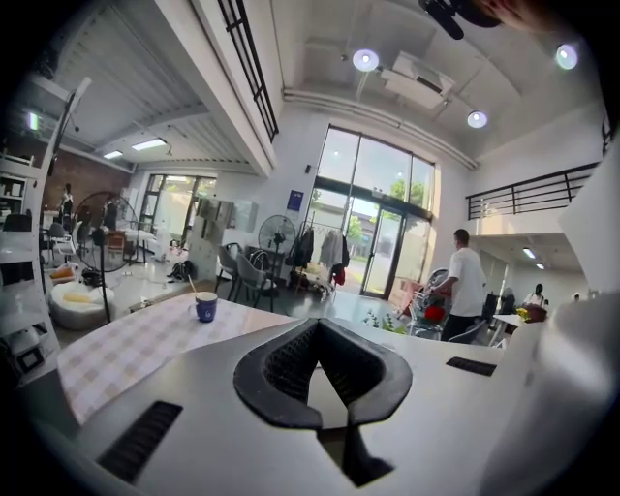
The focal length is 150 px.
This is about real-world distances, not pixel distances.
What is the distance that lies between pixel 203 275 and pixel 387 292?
4.501 metres

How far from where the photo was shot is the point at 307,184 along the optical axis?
10.538 ft

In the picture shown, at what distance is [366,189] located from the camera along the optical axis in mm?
3517

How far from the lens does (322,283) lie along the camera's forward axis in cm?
305.7

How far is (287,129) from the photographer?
10.299 ft

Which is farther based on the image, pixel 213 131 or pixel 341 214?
pixel 341 214

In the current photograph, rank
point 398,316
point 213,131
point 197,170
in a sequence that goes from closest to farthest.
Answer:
point 213,131, point 398,316, point 197,170

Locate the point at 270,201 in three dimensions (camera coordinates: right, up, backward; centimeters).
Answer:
(-99.6, 104.5, -319.1)

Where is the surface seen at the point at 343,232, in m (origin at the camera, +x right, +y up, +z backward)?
(0.715, 0.363, -3.562)

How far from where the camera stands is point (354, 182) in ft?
11.511

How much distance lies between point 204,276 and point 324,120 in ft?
15.814

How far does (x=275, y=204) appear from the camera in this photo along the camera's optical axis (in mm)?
3196

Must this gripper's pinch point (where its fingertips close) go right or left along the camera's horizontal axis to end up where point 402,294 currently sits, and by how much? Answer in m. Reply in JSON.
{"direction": "right", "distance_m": 1.853}

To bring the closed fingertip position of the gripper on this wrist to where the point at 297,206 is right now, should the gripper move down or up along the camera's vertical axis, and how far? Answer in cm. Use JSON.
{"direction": "up", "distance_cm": 97.3}

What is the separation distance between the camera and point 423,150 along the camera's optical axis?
10.651 feet

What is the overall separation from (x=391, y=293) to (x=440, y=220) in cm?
244.2

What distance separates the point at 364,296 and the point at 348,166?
3.420 meters

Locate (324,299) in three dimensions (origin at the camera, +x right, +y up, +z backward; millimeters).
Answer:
(191, -1040, -2818)

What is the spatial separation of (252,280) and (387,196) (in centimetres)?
369.7

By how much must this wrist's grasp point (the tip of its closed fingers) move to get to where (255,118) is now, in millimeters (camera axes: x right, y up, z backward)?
(-872, 1943, -1538)

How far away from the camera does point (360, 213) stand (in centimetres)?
358.7

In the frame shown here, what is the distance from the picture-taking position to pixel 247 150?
205.2cm

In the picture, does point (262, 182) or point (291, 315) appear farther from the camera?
point (262, 182)

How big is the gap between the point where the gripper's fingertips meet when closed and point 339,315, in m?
2.509

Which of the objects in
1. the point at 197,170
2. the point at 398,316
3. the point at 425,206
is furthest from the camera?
the point at 425,206

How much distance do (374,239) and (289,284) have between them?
237.9 cm

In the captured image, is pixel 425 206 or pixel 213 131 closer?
pixel 213 131
